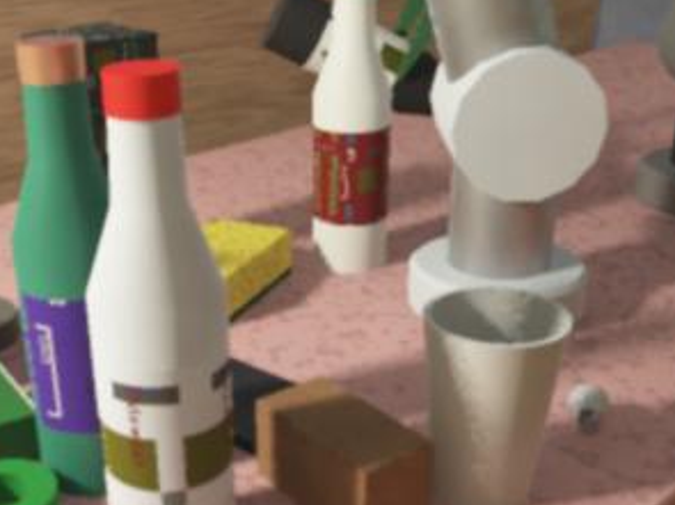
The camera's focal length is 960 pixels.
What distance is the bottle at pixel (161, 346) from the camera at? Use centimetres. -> 38.3
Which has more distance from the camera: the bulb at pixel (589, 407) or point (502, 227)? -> point (502, 227)
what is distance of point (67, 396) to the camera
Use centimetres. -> 46.8
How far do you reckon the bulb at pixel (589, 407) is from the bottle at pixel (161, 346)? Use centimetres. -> 28.0
